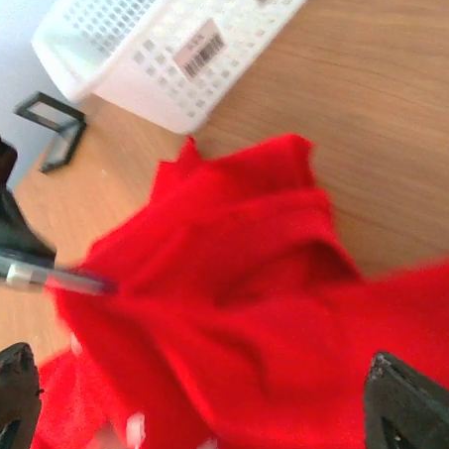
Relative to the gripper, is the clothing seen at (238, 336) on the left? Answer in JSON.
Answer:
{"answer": false}
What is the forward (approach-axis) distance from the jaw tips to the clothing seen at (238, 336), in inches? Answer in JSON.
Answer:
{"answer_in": 1.9}
